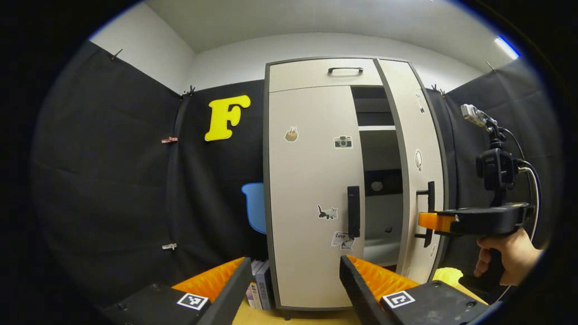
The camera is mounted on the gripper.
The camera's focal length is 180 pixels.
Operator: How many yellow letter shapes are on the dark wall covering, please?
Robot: Just one.
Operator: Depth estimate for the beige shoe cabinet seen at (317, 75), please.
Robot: 522 mm
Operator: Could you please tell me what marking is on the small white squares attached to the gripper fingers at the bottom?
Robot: They carry black-and-white square patterns that look like printed fiducial tags.
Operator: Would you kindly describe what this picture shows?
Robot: A wide-angle view shows a tall pale cabinet with a partly open door against black-draped walls, with gripper fingers in the foreground and a hand holding another gripper device at the right.
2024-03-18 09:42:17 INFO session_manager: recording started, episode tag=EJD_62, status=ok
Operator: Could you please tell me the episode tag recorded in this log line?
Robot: EJD_62
